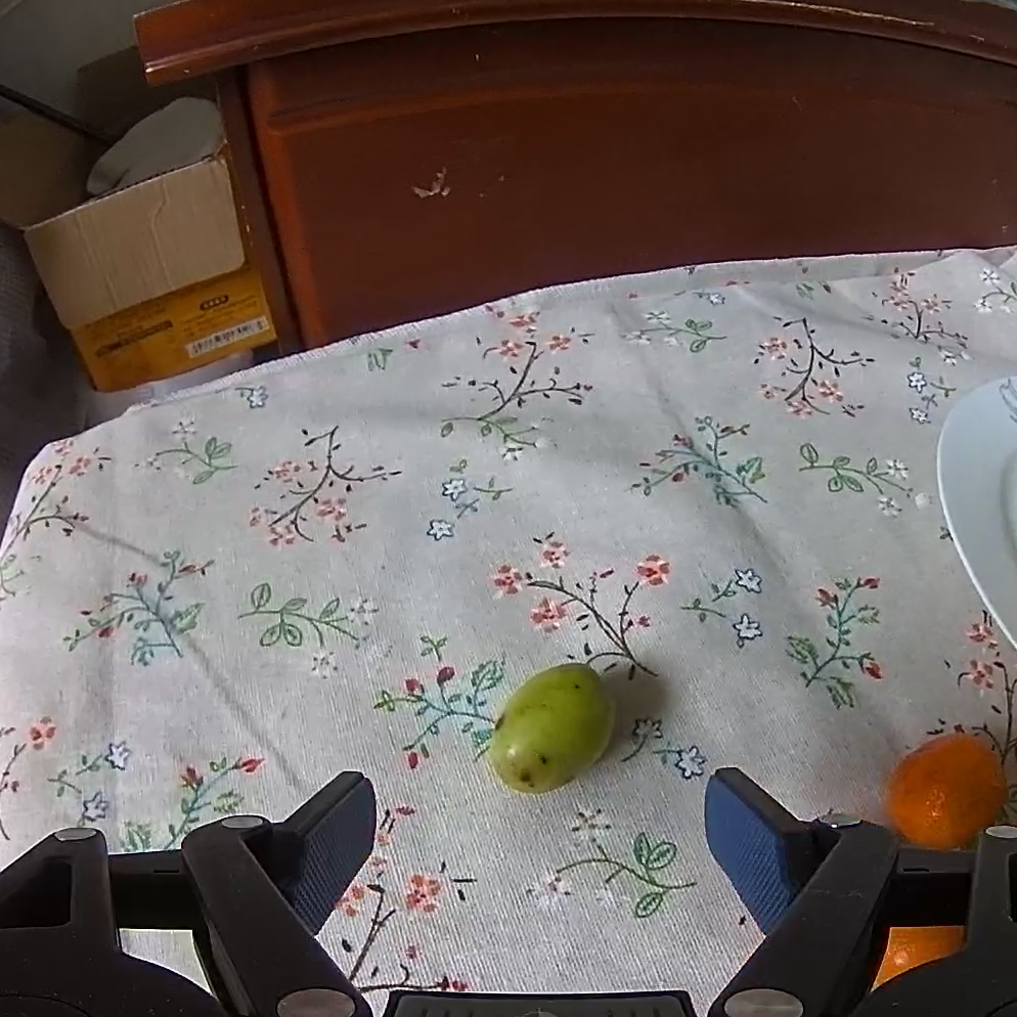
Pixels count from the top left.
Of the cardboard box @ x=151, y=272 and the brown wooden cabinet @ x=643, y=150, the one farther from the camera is the cardboard box.
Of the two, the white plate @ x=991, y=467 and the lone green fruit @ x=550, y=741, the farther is the white plate.
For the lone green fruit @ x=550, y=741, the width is 1.4 in.
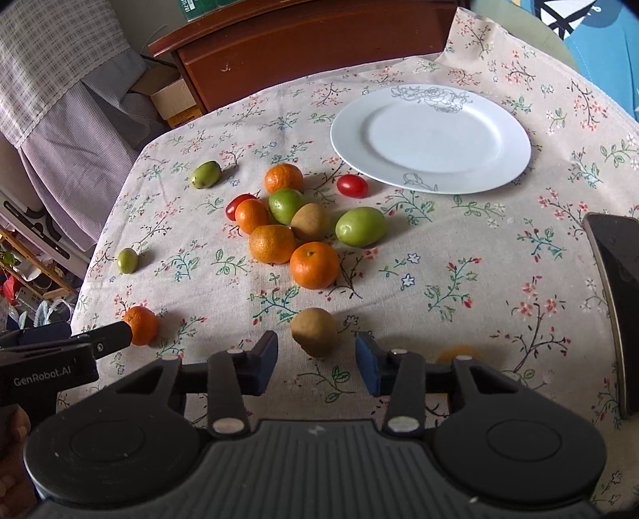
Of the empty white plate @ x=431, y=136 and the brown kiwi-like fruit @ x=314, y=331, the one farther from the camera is the empty white plate.
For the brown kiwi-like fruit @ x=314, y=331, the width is 1.2 in.
